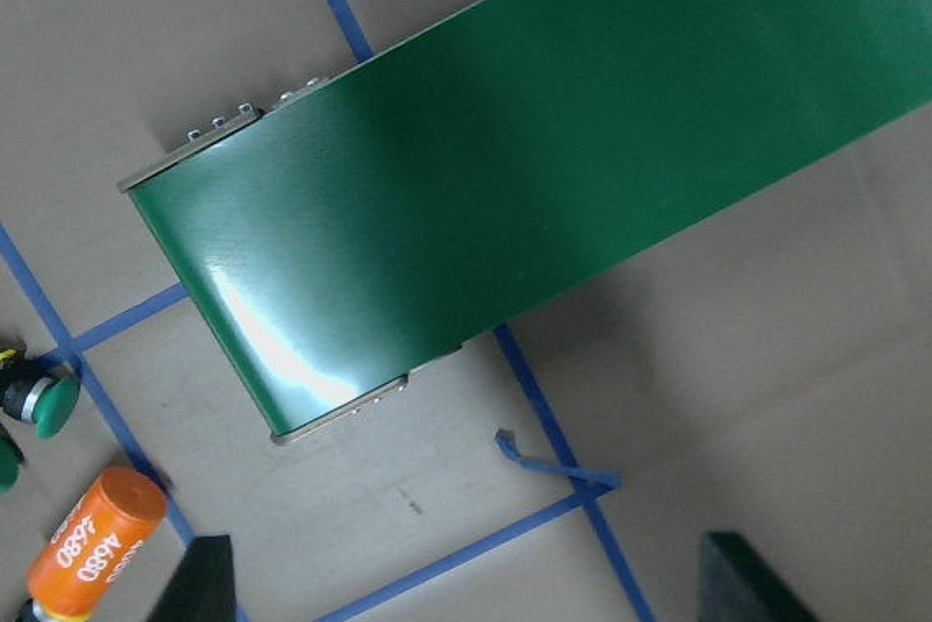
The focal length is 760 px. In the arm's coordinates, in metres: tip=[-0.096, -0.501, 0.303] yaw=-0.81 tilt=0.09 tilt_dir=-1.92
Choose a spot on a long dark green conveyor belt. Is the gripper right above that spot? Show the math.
Long dark green conveyor belt: pixel (744, 28)
Where the gripper would land: (417, 296)
Gap right in the picture ≈ 0.162 m
Gap up in the picture ≈ 0.133 m
Picture right, in the arm's axes = (cos(yaw), sin(yaw)) = (cos(-0.81), sin(-0.81)) = (0.689, -0.724)
Picture up, in the arm's axes = (-sin(yaw), cos(yaw)) = (0.724, 0.689)
Move = gap right × picture right + gap up × picture up = 0.162 × (0.689, -0.724) + 0.133 × (0.724, 0.689) = (0.208, -0.026) m
Goal = tip + move = (-0.096, -0.501) + (0.208, -0.026) = (0.112, -0.527) m
Length of the move = √(0.208² + (-0.026)²) = 0.210 m
Lined up (within 0.02 m)? 0.210 ≥ 0.02, so no
